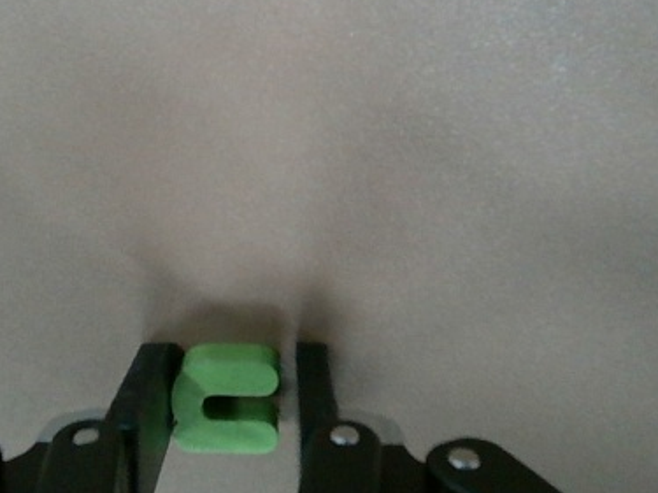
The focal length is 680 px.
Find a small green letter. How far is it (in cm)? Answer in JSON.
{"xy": [225, 413], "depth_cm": 15.1}
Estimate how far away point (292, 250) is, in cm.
14.7
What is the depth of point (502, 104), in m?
0.140
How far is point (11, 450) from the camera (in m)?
0.158
